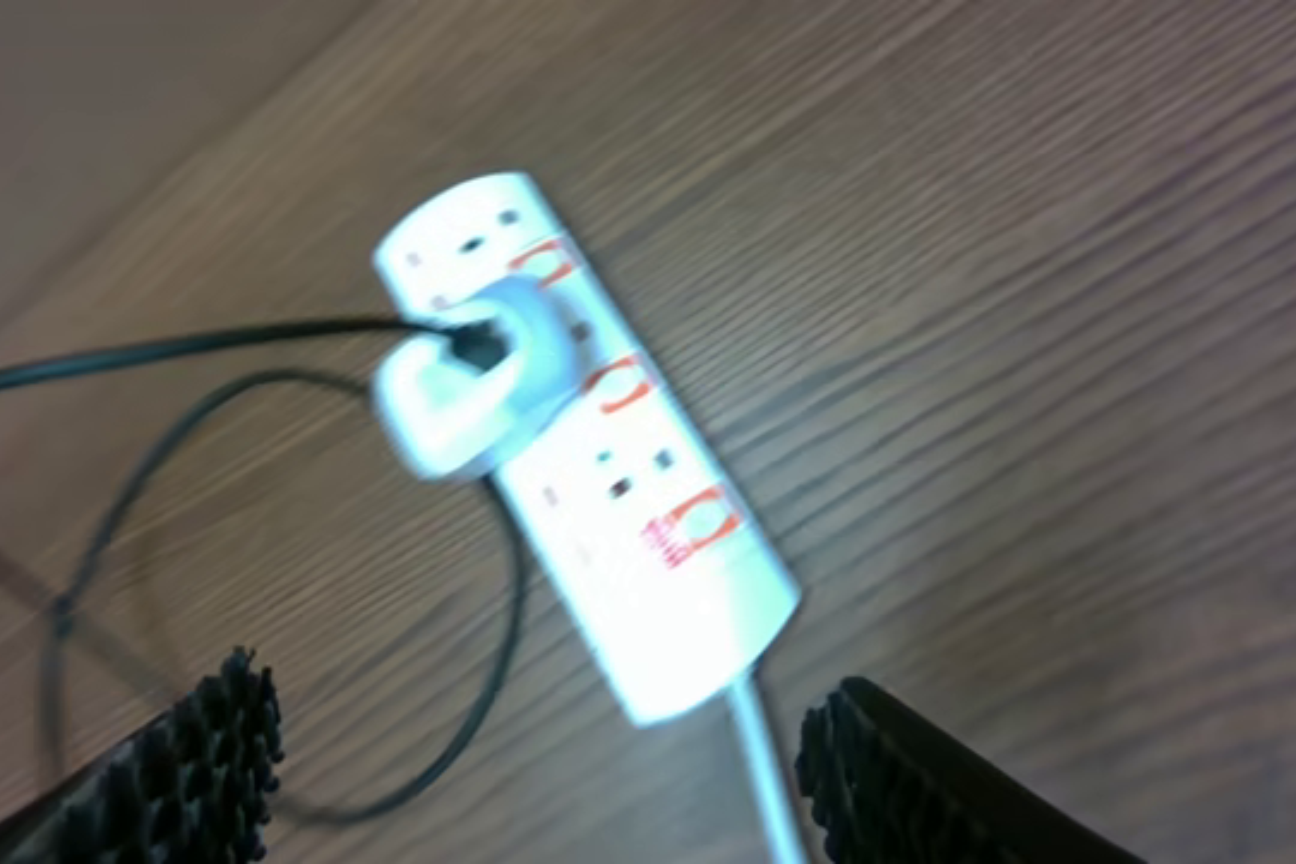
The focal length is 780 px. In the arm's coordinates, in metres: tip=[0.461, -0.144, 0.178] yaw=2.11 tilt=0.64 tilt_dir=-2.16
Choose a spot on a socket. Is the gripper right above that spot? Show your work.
Socket: pixel (663, 567)
Going straight down, the gripper lands at: (723, 606)
Gap right in the image ≈ -0.020 m
Gap up in the image ≈ 0.012 m
Image right, in the arm's axes = (cos(yaw), sin(yaw)) = (cos(2.11), sin(2.11)) = (-0.513, 0.858)
Image up, in the arm's axes = (-sin(yaw), cos(yaw)) = (-0.858, -0.513)
Move = gap right * image right + gap up * image up = -0.020 * (-0.513, 0.858) + 0.012 * (-0.858, -0.513) = (0.000, -0.023) m
Goal = tip + move = (0.461, -0.144) + (0.000, -0.023) = (0.461, -0.167) m
Length of the move = sqrt(0.000^2 + (-0.023)^2) = 0.023 m
Lined up (within 0.02 m)? 0.023 >= 0.02, so no
